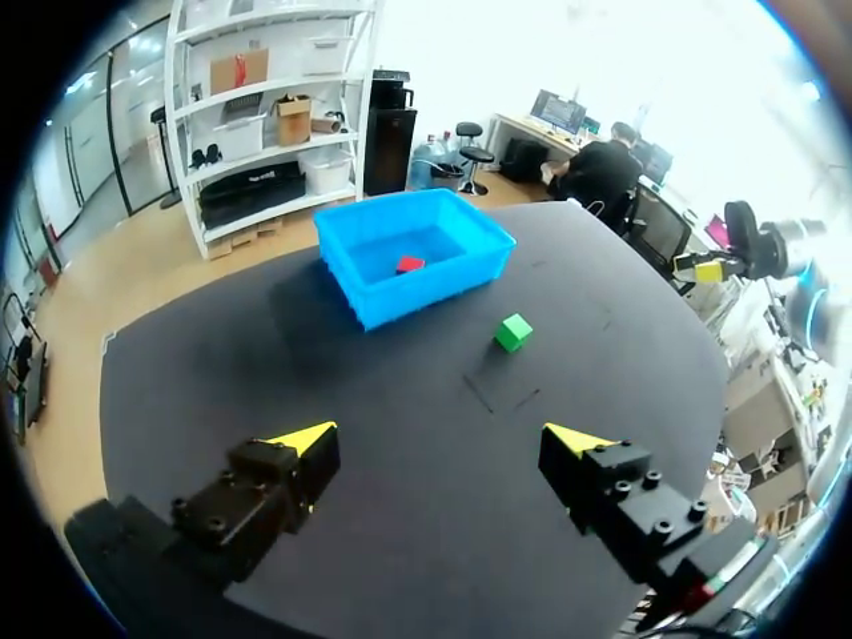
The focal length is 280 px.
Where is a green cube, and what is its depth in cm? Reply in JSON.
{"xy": [513, 332], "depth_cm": 31.4}
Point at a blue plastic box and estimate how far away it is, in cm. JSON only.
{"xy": [433, 226], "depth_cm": 46.3}
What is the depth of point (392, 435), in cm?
24.5
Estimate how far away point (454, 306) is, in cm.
36.0
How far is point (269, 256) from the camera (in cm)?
134.7
